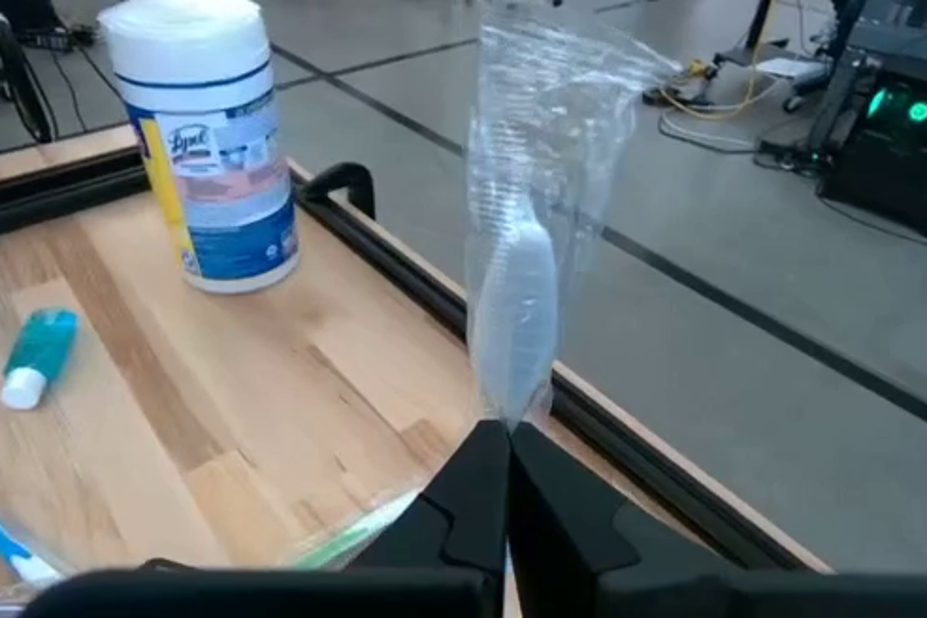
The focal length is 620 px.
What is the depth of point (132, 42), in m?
0.399
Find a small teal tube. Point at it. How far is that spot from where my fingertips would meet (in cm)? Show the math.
Where the fingertips would meet: pixel (506, 446), depth ≈ 10.9 cm
Small teal tube: pixel (42, 347), depth ≈ 45.1 cm
Forward = object depth - fingertip depth = 45.1 - 10.9 = 34.2 cm
Right of the fingertips ≈ -31.1 cm
Down from the fingertips ≈ -1.4 cm
Total distance = sqrt(forward^2 + right^2 + down^2) = sqrt(34.2^2 + (-31.1)^2 + (-1.4)^2) = 46.2 cm
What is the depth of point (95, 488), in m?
0.385
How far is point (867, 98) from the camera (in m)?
2.298
